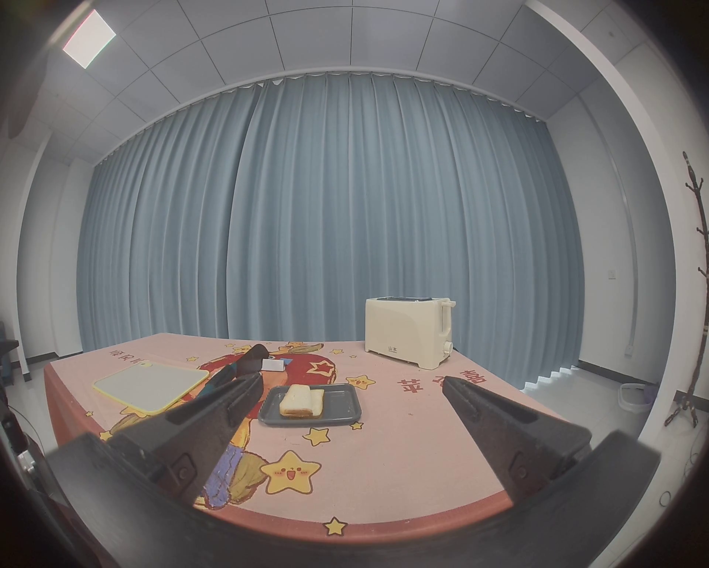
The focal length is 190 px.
**Question:** Identify whichever of the cream toaster and the bread @ (301, 403) lies farther from the camera.
[A] the cream toaster
[B] the bread
**Answer:** A

**Question:** Can I get the width of the cream toaster?
[A] 7.3 cm
[B] 15.6 cm
[C] 1.6 cm
[D] 3.4 cm
**Answer:** B

**Question:** Find the distance between the dark grey plate and the camera.
[A] 28.6 cm
[B] 61.6 cm
**Answer:** A

**Question:** Kindly provide the distance between the bread @ (301, 403) and the dark grey plate @ (341, 405).
[A] 0.7 cm
[B] 3.2 cm
[C] 1.5 cm
[D] 6.7 cm
**Answer:** D

